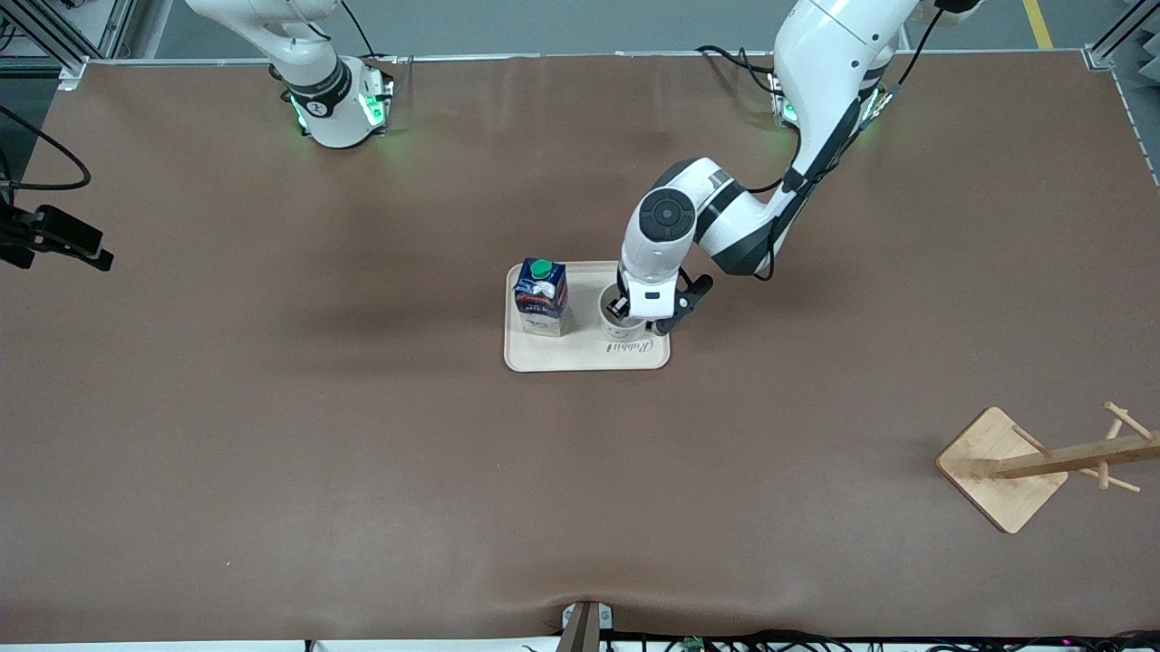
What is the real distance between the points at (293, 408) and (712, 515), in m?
0.770
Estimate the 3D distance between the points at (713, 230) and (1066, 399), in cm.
79.6
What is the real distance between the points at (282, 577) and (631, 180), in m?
0.966
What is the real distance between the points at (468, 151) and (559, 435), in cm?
64.1
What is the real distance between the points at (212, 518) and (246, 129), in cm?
82.0
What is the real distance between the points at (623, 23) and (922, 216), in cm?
167.4
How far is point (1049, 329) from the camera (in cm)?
111.5
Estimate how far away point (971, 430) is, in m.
1.046
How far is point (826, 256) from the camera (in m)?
1.170
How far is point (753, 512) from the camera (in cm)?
100.8
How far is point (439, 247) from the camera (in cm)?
119.7
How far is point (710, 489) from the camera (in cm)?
102.4
